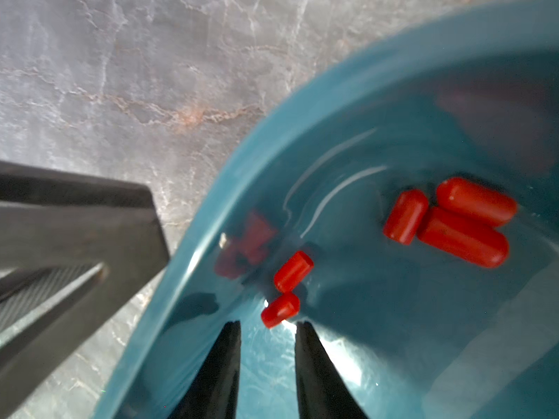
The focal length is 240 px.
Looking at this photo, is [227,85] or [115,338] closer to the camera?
[227,85]

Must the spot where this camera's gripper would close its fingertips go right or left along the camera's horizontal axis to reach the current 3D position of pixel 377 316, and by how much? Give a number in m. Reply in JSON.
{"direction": "right", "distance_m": 0.045}

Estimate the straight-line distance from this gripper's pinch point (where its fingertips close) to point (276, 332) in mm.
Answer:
17

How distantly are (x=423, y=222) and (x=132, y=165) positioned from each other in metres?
0.139

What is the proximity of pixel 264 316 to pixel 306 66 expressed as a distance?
0.099 m

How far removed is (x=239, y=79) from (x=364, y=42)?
5.1 centimetres

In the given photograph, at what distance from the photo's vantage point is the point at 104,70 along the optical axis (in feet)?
0.398

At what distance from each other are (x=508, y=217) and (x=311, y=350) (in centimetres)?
7.3

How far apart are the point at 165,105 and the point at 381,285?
0.126 meters

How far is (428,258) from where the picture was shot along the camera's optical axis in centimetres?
9.0

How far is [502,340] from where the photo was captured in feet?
0.288

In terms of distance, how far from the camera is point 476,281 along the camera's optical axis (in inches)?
3.44

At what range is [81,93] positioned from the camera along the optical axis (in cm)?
12.8

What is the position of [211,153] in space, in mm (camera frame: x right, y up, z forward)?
(-33, 25, 110)

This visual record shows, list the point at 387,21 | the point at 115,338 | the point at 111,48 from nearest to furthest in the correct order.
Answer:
the point at 387,21, the point at 111,48, the point at 115,338

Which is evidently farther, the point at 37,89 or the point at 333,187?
the point at 37,89

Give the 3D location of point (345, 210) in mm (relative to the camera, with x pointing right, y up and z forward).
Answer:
(26, 0, 96)

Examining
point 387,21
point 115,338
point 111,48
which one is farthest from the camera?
point 115,338

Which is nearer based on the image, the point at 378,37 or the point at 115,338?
the point at 378,37

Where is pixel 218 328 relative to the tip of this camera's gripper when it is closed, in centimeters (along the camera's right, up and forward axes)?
(-2.1, 0.1, 0.5)

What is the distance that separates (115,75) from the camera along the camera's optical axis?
120 mm

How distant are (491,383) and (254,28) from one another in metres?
0.156

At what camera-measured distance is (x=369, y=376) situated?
0.102m

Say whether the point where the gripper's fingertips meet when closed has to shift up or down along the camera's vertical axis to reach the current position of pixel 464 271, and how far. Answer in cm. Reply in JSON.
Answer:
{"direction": "up", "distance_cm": 2.8}

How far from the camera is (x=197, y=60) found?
0.106m

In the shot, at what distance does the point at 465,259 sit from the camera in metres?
0.087

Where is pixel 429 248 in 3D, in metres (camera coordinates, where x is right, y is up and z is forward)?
(0.054, -0.013, 0.090)
